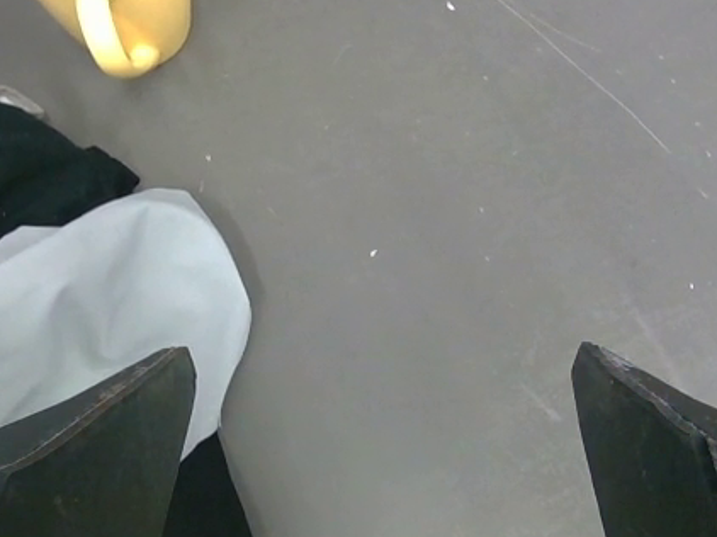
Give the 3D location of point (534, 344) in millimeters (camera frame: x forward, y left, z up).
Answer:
(338, -90, -39)

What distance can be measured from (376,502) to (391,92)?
8.73 inches

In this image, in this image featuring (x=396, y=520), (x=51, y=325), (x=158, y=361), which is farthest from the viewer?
(x=396, y=520)

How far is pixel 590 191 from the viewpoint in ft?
1.181

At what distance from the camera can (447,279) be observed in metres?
0.348

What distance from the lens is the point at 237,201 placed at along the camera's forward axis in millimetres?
363

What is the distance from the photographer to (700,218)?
13.94 inches

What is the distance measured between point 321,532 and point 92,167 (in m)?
0.211

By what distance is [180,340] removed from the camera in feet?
1.072

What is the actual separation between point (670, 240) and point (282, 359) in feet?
0.706

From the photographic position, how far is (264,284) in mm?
350

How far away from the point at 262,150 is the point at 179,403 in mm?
249

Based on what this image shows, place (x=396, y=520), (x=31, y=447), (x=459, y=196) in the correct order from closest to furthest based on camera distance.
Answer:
(x=31, y=447)
(x=396, y=520)
(x=459, y=196)

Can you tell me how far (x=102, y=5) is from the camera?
0.289m

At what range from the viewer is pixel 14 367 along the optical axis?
0.272 metres

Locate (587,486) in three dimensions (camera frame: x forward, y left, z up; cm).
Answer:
(31.8, -11.1, -10.6)

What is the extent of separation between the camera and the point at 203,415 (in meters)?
0.322

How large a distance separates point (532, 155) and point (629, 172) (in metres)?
0.054

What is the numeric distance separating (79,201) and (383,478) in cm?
19.7

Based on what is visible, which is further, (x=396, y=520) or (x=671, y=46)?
(x=671, y=46)

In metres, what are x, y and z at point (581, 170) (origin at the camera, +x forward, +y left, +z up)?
(0.363, -0.123, 0.054)

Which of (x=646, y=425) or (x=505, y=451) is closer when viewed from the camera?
(x=646, y=425)

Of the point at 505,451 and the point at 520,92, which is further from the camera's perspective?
the point at 520,92
